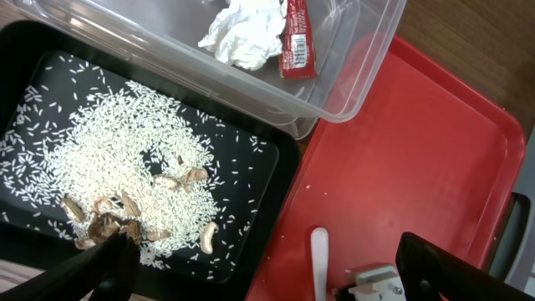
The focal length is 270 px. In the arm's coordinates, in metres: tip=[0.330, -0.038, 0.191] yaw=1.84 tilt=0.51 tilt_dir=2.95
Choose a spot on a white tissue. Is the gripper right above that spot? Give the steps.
White tissue: pixel (242, 40)
Where the gripper would land: (221, 183)
Offset right in the image ~ 0.017 m
Offset up in the image ~ 0.141 m
Image right, in the arm's axes = (cos(yaw), sin(yaw)) = (cos(1.84), sin(1.84)) = (-0.266, 0.964)
Image up, in the arm's axes = (-sin(yaw), cos(yaw)) = (-0.964, -0.266)
Move = offset right * image right + offset up * image up = 0.017 * (-0.266, 0.964) + 0.141 * (-0.964, -0.266) = (-0.140, -0.021) m
Goal = tip + move = (0.330, -0.038) + (-0.140, -0.021) = (0.190, -0.059) m
Length of the move = sqrt((-0.140)**2 + (-0.021)**2) = 0.142 m
Lined up (within 0.02 m)? 0.142 >= 0.02, so no
